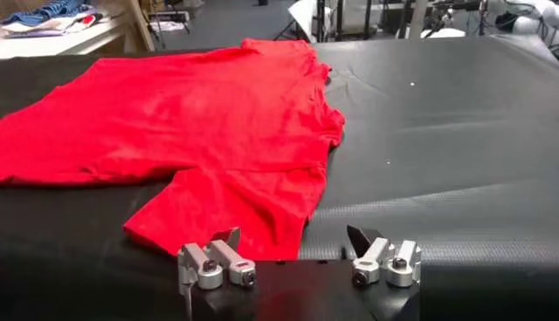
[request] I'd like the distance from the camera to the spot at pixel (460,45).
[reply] approximately 60.0cm
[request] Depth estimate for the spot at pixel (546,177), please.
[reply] approximately 28.7cm
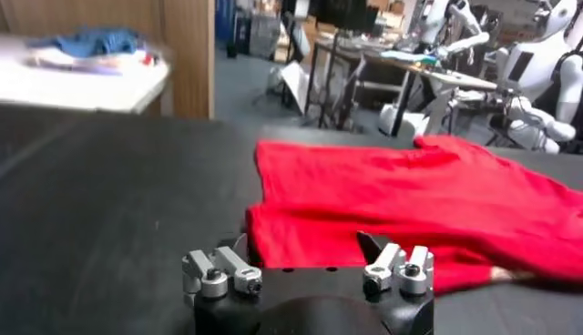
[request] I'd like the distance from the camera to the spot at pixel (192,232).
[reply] approximately 28.8cm
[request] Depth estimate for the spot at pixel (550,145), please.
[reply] approximately 169.5cm
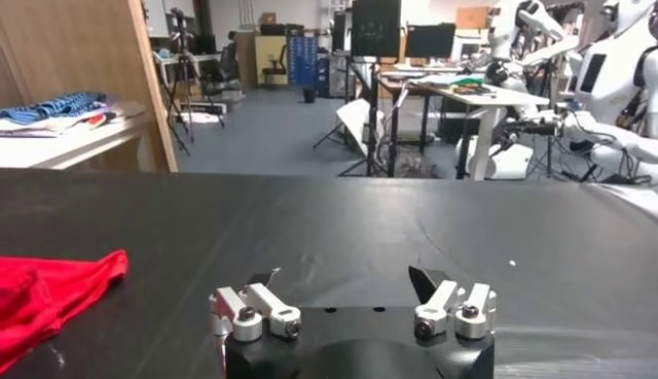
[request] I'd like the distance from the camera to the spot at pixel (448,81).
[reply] approximately 167.3cm
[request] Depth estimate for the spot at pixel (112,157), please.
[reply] approximately 119.1cm
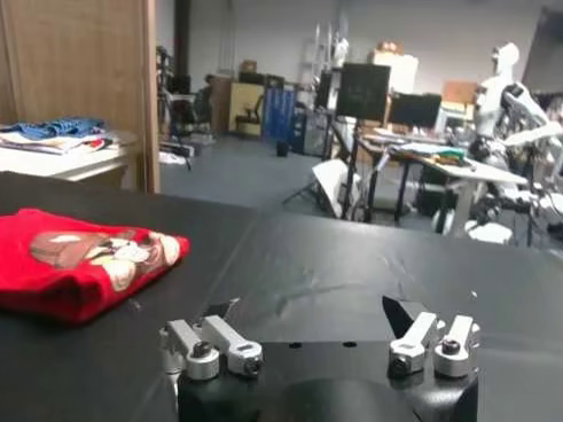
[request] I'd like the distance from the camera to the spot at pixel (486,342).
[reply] approximately 41.7cm
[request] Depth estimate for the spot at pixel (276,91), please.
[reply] approximately 603.6cm
